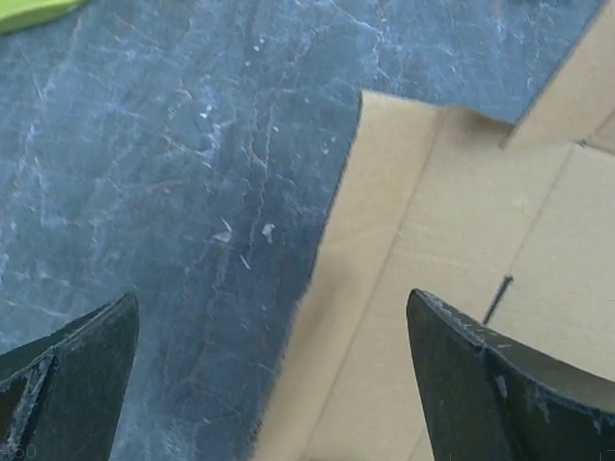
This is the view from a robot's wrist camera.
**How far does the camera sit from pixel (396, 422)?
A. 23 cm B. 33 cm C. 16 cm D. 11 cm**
A.

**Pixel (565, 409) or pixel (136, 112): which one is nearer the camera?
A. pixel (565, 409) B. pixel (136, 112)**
A.

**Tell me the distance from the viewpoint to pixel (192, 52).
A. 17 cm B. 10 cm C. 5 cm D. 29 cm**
D.

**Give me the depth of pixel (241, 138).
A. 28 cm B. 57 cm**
A.

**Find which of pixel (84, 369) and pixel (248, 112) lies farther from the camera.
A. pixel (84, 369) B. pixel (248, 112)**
B.

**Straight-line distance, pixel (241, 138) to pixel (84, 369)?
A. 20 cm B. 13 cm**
A.

